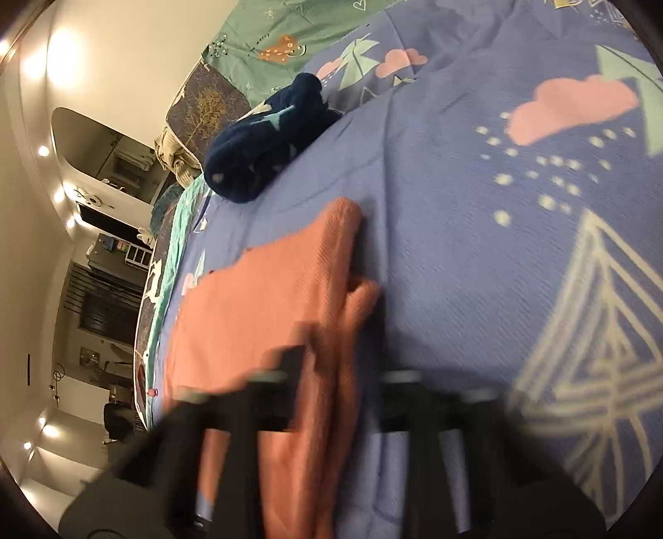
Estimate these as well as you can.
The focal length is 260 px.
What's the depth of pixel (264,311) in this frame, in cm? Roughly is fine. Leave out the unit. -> 18
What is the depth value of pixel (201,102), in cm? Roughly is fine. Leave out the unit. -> 95
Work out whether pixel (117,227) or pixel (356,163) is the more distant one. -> pixel (117,227)
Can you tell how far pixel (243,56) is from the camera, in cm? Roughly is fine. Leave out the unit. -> 73
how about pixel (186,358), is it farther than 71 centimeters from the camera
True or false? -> False.
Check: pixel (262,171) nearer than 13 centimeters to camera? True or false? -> False.
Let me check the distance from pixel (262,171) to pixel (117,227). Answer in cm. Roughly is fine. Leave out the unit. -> 435
